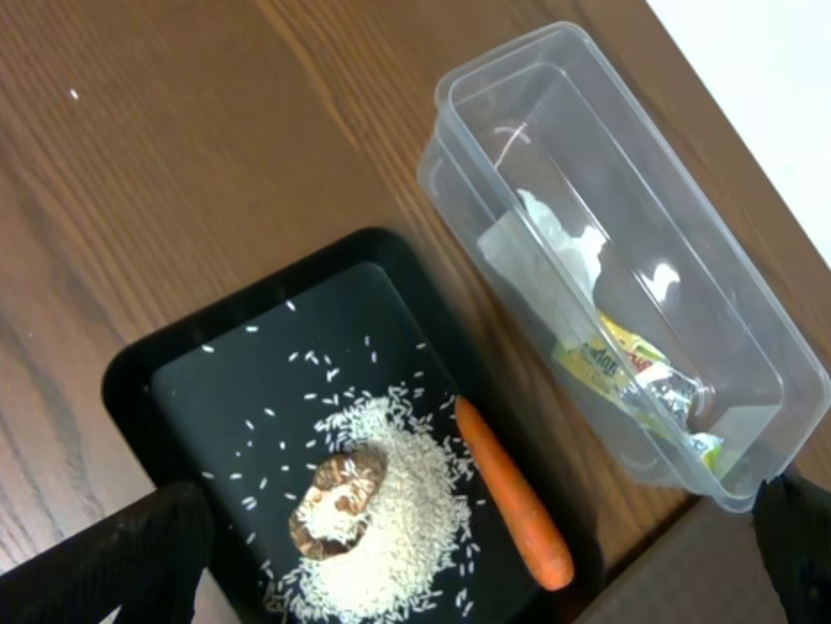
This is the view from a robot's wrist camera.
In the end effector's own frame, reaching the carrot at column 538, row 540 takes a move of 3.4 cm to the right, 22.5 cm down and 19.3 cm forward.
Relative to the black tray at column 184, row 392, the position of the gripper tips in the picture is lower.
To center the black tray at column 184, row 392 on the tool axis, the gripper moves 17.6 cm to the left and 12.5 cm down.
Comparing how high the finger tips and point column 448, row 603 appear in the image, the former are higher.
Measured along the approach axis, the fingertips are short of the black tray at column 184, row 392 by 21.1 cm.
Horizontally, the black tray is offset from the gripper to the left.
